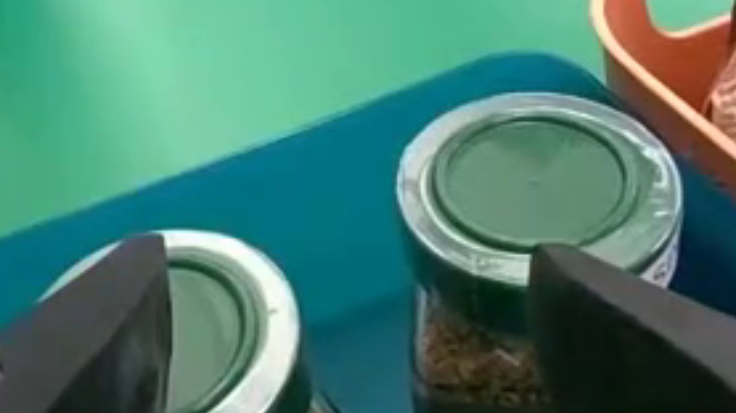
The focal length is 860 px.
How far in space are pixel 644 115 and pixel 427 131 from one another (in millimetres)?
81

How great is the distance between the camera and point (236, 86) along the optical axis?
0.360m

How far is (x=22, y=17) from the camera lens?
413 millimetres

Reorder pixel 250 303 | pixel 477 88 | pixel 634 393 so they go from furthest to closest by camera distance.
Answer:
pixel 477 88 > pixel 250 303 > pixel 634 393

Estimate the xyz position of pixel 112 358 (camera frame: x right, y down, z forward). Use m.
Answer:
(-0.024, 0.014, 0.078)

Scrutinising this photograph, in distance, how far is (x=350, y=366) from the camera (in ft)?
0.820

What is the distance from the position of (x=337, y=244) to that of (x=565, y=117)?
0.350 ft

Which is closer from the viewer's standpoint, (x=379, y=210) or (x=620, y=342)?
(x=620, y=342)

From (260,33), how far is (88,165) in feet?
0.329

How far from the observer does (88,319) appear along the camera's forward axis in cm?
8.0

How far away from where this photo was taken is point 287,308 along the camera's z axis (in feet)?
0.421

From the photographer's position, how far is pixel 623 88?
0.215 metres

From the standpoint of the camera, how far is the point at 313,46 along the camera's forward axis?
0.372 meters

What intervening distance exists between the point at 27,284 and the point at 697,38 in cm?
19.6

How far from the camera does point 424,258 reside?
139mm

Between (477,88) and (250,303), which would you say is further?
(477,88)

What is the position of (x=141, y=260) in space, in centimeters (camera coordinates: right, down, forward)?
(-2.6, 0.6, 9.7)

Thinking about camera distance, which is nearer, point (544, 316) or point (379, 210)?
point (544, 316)

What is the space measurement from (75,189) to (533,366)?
236 mm

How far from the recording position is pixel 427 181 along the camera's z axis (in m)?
0.147

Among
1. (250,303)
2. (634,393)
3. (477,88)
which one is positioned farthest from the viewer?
(477,88)

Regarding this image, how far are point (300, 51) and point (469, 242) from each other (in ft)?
0.815

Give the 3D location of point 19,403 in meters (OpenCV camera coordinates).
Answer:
(-0.026, 0.015, 0.064)
